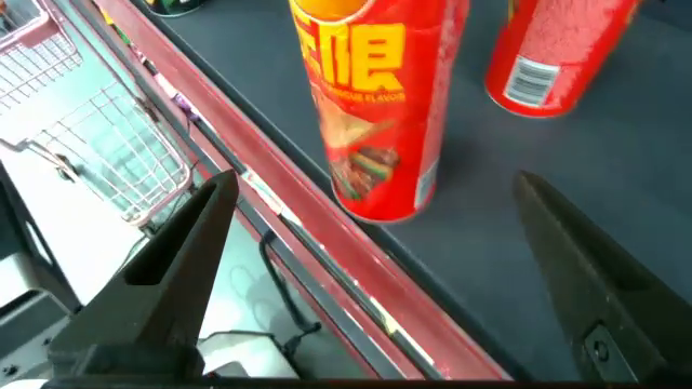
the point at (84, 137) vs the point at (180, 282) nearer camera	The point at (180, 282)
the cart at (96, 142) behind the point at (646, 153) (depth)	123 centimeters
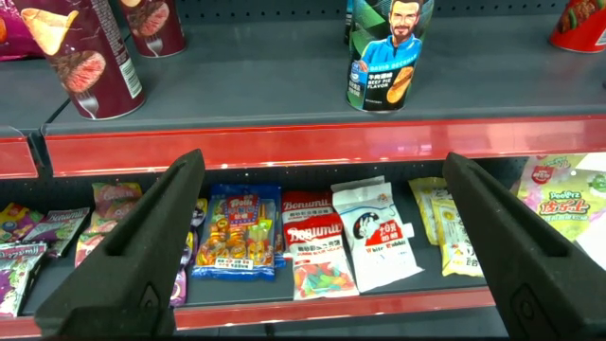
the coloured snack bags at (312, 247) vs the point at (555, 62) nearer camera	The point at (555, 62)
the point at (218, 311) behind the point at (245, 152) (depth)	28 centimeters
